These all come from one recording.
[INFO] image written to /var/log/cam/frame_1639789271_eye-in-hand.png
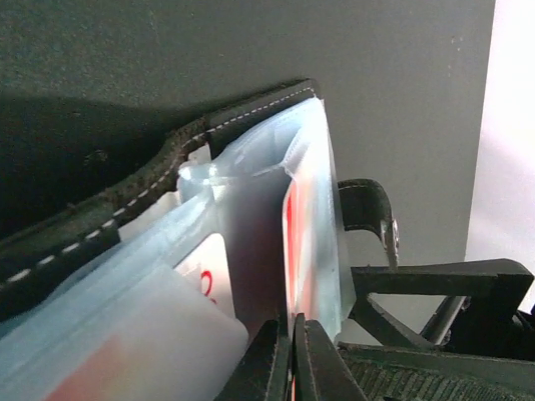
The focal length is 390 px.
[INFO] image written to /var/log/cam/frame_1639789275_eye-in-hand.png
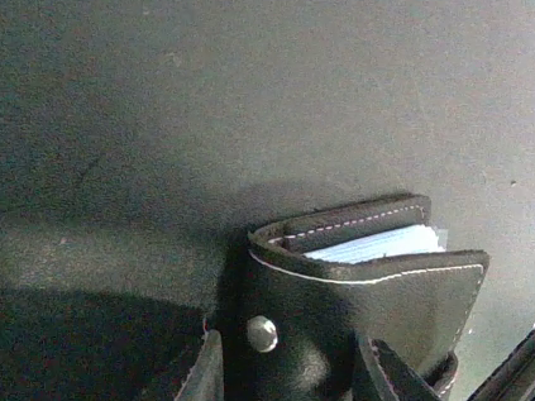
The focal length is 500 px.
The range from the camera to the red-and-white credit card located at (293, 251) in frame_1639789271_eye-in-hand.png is 10.1 centimeters.
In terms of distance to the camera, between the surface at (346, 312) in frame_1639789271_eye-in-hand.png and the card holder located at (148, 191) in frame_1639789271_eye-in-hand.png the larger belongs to the surface at (346, 312) in frame_1639789271_eye-in-hand.png.
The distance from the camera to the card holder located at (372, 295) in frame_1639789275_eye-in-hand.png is 9.2 centimeters.
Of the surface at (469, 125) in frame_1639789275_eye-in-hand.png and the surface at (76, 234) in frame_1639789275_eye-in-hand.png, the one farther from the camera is the surface at (469, 125) in frame_1639789275_eye-in-hand.png.
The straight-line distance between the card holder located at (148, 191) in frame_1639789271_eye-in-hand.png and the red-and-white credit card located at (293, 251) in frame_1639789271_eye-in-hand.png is 4.3 centimeters.
